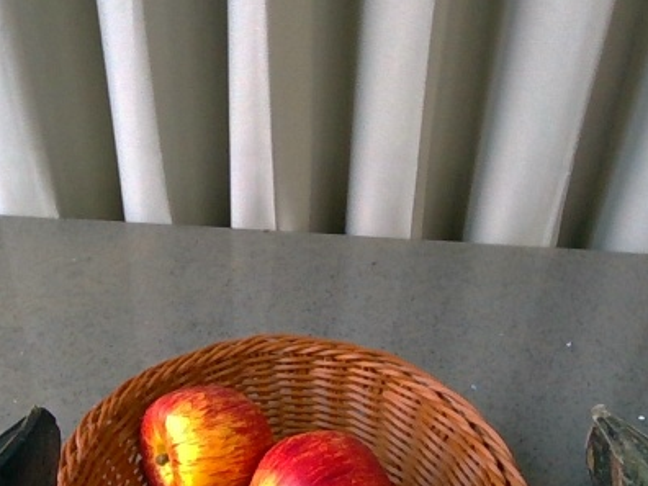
Q1. What's the distance from my viewpoint to the spot at (483, 241)?
A1. 72.4 cm

Q2. Compute the depth of the spot at (519, 53) in camera coordinates.
A2. 61.5 cm

Q3. Where along the depth axis is the spot at (275, 27), counting from the camera?
A3. 58.8 cm

Q4. Which is more close to camera, the spot at (462, 445) or the spot at (89, 208)?
A4. the spot at (462, 445)

Q5. What is the distance between the camera and the spot at (611, 403)?
A5. 48.9 cm

Q6. what depth is the spot at (593, 303) at
A6. 61.5 cm

Q7. What's the distance between the spot at (593, 303) and the spot at (483, 241)?
A7. 14.3 cm

Q8. What's the length of the vector from the spot at (611, 403) to the spot at (89, 208)?
A8. 57.5 cm

